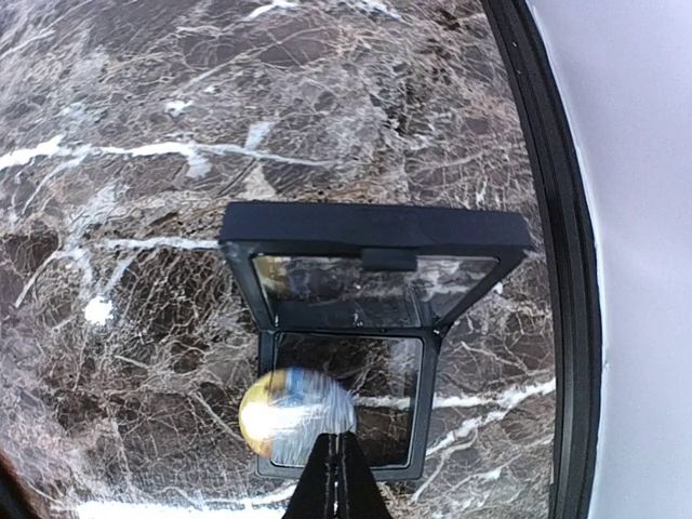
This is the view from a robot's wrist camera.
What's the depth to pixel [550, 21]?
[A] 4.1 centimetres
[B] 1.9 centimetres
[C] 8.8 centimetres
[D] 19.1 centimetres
D

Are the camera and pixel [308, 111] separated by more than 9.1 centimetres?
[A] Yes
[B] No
A

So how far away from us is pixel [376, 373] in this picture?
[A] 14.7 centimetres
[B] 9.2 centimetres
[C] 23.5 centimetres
A

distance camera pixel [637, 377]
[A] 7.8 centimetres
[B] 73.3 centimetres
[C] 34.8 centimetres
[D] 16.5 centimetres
D

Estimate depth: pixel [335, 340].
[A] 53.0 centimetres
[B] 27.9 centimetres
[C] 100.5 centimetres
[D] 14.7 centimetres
D

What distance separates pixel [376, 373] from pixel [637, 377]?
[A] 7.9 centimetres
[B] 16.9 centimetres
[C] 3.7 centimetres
B

